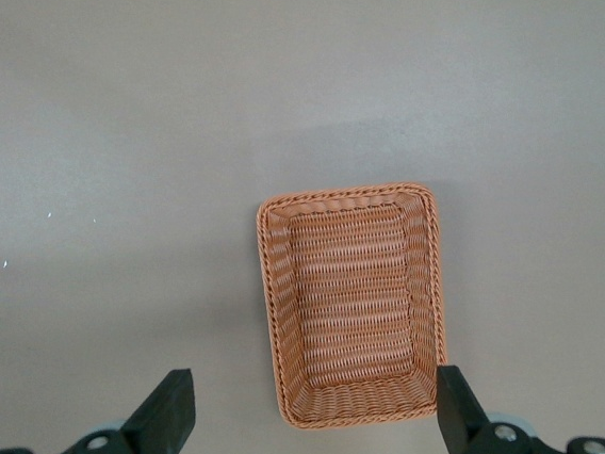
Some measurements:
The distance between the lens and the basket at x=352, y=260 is 62.5 cm.
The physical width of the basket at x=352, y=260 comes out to 24.3 cm.
